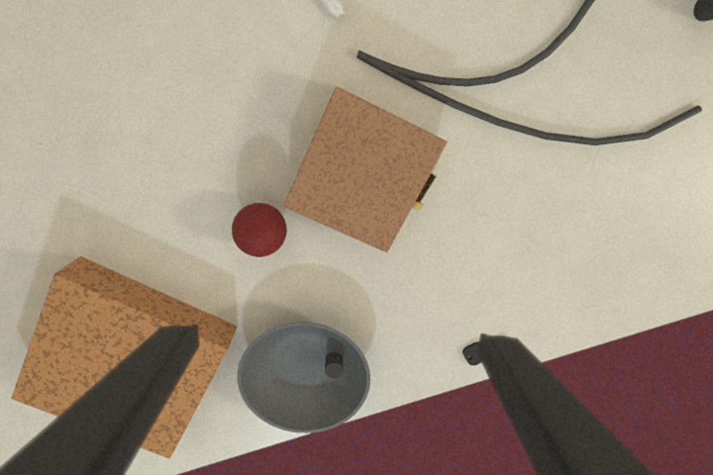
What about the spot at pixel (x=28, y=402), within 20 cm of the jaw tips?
No.

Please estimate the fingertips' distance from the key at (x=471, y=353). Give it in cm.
30.3 cm.

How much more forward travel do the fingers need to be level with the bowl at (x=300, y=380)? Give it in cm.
23.0 cm.

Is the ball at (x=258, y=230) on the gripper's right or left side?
Left.

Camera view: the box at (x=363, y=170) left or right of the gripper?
Right.

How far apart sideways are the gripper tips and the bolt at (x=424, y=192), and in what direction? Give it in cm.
Right 5.9 cm.

